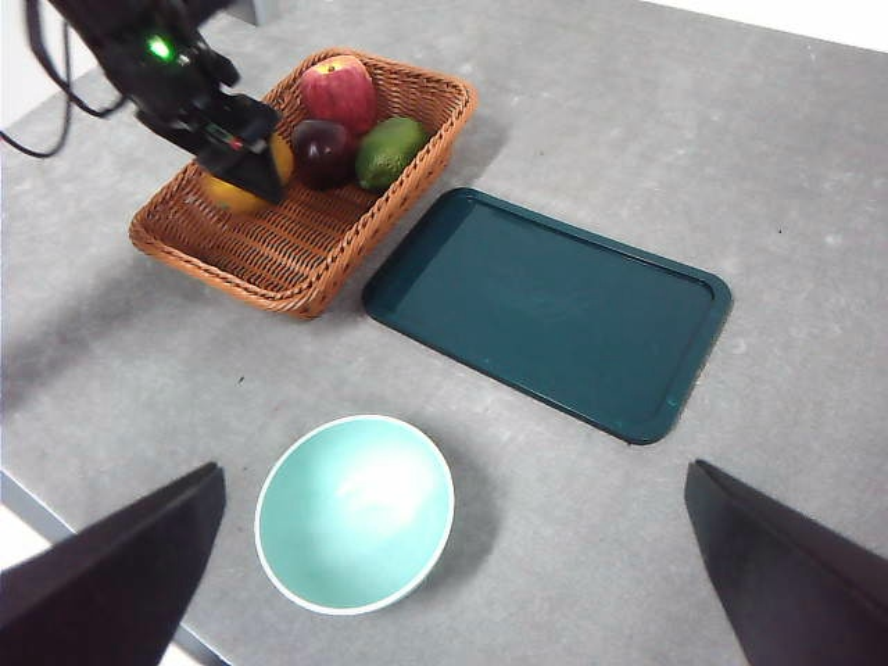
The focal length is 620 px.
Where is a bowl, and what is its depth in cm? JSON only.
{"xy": [355, 514], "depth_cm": 43.1}
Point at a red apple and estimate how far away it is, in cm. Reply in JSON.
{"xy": [339, 92], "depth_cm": 57.2}
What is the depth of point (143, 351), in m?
0.524
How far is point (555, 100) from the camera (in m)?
0.654
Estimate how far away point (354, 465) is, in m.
0.433
